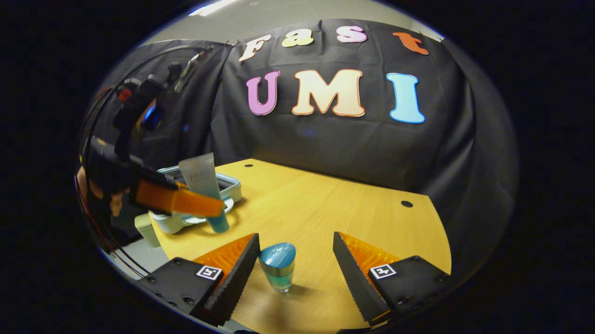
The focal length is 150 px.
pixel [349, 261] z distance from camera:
92 mm
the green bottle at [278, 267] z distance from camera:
112 mm
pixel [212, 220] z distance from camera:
141 mm
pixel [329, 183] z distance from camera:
677 mm
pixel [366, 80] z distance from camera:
570 mm
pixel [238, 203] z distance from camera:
470 mm
